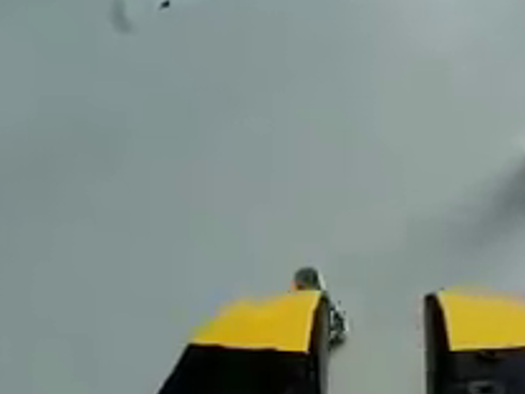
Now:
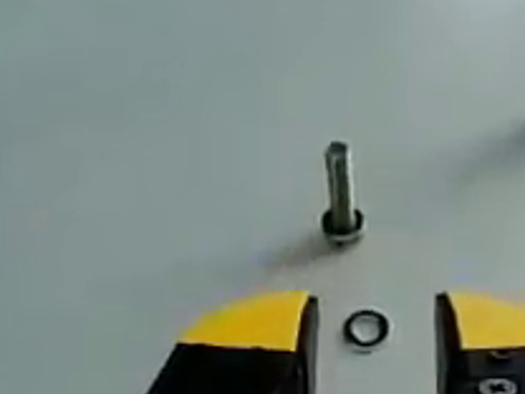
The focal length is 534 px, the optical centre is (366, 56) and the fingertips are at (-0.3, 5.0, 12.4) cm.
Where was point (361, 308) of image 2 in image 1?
out of view
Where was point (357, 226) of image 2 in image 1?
[340, 327]
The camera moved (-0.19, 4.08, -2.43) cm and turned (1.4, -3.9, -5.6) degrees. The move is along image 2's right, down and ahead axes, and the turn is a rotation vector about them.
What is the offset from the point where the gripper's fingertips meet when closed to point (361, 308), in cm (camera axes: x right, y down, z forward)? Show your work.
Same point in image 1: out of view, so can't triangulate
Depth by eye ≈ 21.4 cm
Right of the camera ≈ -0.2 cm
Down from the camera ≈ 10.9 cm
From the fingertips = (right, down, depth) - fingertips = (-0.2, 10.9, 21.4) - (-0.3, 5.0, 12.4) = (0.1, 5.9, 9.0) cm
Between the fingers? no
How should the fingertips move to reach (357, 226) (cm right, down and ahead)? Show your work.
Same point in image 1: (340, 327)
Lens distortion: too large to triangulate
Depth by eye ≈ 24.2 cm
Right of the camera ≈ -0.5 cm
Down from the camera ≈ 7.9 cm
From the fingertips = (right, down, depth) - fingertips = (-0.5, 7.9, 24.2) - (-0.3, 5.0, 12.4) = (-0.2, 2.9, 11.8) cm
Between the fingers? no
